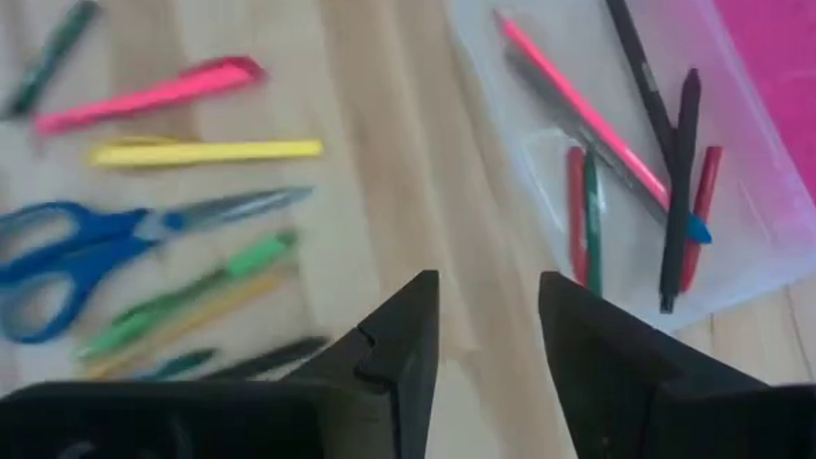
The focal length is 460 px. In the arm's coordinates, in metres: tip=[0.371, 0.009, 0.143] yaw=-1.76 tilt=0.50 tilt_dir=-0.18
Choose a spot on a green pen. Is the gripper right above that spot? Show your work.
Green pen: pixel (149, 313)
Going straight down, the gripper lands at: (467, 280)
Gap right in the image ≈ -0.180 m
Gap up in the image ≈ -0.020 m
Image right, in the arm's axes = (cos(yaw), sin(yaw)) = (cos(-1.76), sin(-1.76)) = (-0.188, -0.982)
Image up, in the arm's axes = (-sin(yaw), cos(yaw)) = (0.982, -0.188)
Move = gap right * image right + gap up * image up = -0.180 * (-0.188, -0.982) + (-0.020) * (0.982, -0.188) = (0.014, 0.181) m
Goal = tip + move = (0.371, 0.009) + (0.014, 0.181) = (0.385, 0.190) m
Length of the move = sqrt(0.014^2 + 0.181^2) = 0.182 m
Lined up (within 0.02 m)? 0.182 >= 0.02, so no
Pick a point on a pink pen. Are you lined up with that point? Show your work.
Pink pen: pixel (230, 73)
Going straight down, the gripper lands at: (467, 280)
Gap right in the image ≈ -0.144 m
Gap up in the image ≈ 0.122 m
Image right, in the arm's axes = (cos(yaw), sin(yaw)) = (cos(-1.76), sin(-1.76)) = (-0.188, -0.982)
Image up, in the arm's axes = (-sin(yaw), cos(yaw)) = (0.982, -0.188)
Move = gap right * image right + gap up * image up = -0.144 * (-0.188, -0.982) + 0.122 * (0.982, -0.188) = (0.147, 0.118) m
Goal = tip + move = (0.371, 0.009) + (0.147, 0.118) = (0.518, 0.127) m
Length of the move = sqrt(0.147^2 + 0.118^2) = 0.189 m
Lined up (within 0.02 m)? 0.189 >= 0.02, so no
